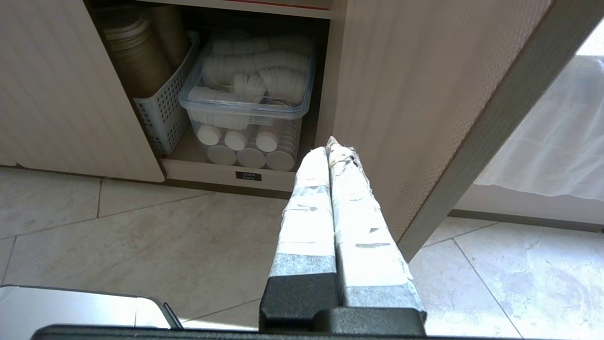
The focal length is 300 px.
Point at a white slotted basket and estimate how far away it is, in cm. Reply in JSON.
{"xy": [164, 117], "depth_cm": 77.6}
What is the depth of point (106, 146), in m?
0.734
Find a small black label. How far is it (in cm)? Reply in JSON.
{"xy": [250, 176], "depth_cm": 80.6}
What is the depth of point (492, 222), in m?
0.876
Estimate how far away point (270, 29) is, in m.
0.921
